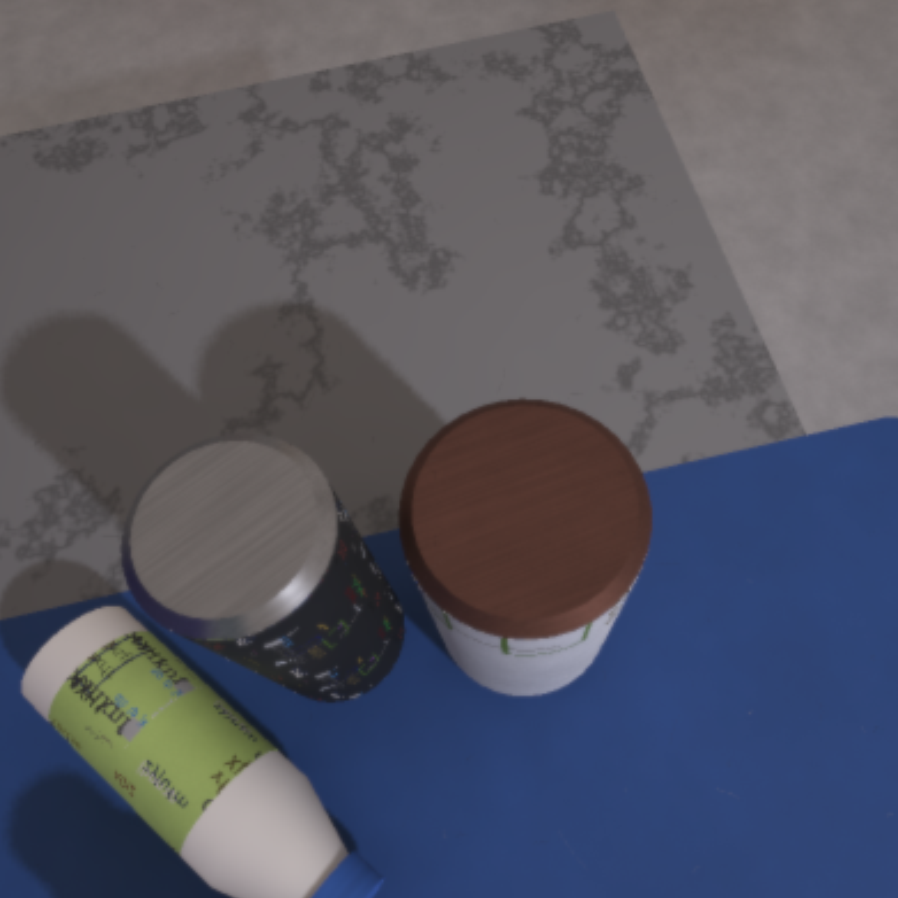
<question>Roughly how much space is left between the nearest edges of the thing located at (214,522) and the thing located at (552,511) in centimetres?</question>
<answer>approx. 1.3 centimeters</answer>
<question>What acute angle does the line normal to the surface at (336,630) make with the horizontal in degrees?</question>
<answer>approx. 0°</answer>
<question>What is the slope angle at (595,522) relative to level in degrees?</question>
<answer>approx. 0°</answer>
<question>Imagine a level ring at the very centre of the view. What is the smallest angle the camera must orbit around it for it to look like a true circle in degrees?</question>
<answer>approx. 24°</answer>
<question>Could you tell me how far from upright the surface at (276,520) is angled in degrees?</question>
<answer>approx. 90°</answer>
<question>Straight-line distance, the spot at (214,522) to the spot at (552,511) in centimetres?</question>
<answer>approx. 8.3 centimeters</answer>
